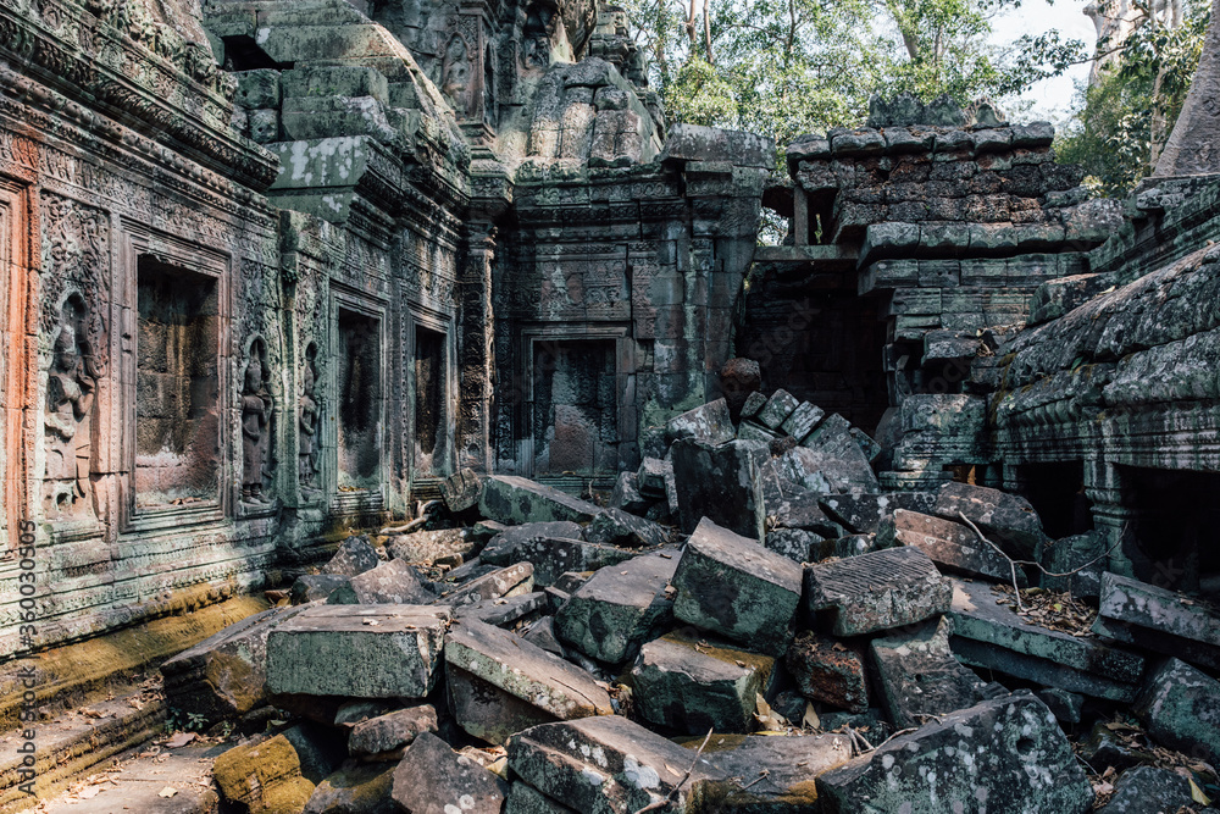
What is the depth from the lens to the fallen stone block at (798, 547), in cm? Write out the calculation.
Opposite edges: (767, 533), (810, 552)
Actual size across the line of sight ≈ 28.2 cm
Size in the image = √((810 - 767)² + (552 - 533)²) = 47 px
Focal length ≈ 840 px
Distance = focal length · actual size / size in the image = 840 · 28.2 / 47 = 504.0 cm
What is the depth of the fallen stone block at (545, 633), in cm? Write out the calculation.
Opposite edges: (523, 633), (563, 655)
Actual size across the line of sight ≈ 21.7 cm
Size in the image = √((563 - 523)² + (655 - 633)²) = 46 px
Distance = focal length · actual size / size in the image = 840 · 21.7 / 46 = 396.3 cm
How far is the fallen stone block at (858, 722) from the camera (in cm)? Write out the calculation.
Opposite edges: (819, 714), (889, 735)
Actual size across the line of sight ≈ 30.1 cm
Size in the image = √((889 - 819)² + (735 - 714)²) = 73 px
Distance = focal length · actual size / size in the image = 840 · 30.1 / 73 = 346.4 cm
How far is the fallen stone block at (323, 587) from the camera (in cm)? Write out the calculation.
Opposite edges: (291, 587), (349, 580)
Actual size across the line of sight ≈ 33.3 cm
Size in the image = √((349 - 291)² + (587 - 580)²) = 58 px
Distance = focal length · actual size / size in the image = 840 · 33.3 / 58 = 482.3 cm
